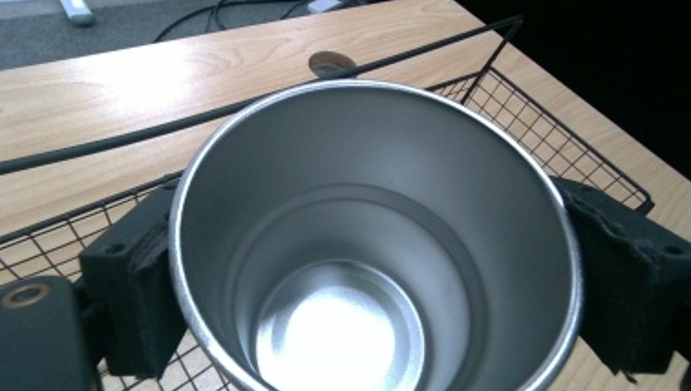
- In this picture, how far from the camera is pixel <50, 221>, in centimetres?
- The camera is 15.0 centimetres from pixel <50, 221>.
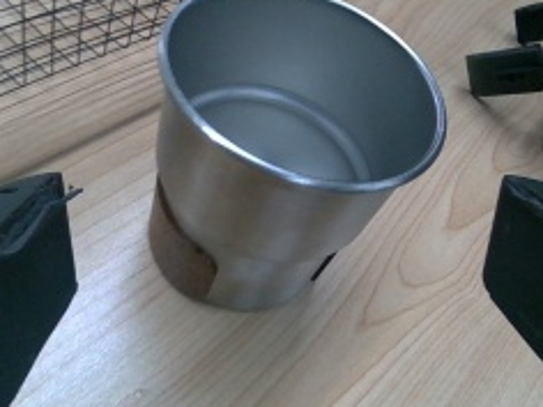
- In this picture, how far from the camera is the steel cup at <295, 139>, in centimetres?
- The camera is 18.7 centimetres from the steel cup at <295, 139>.
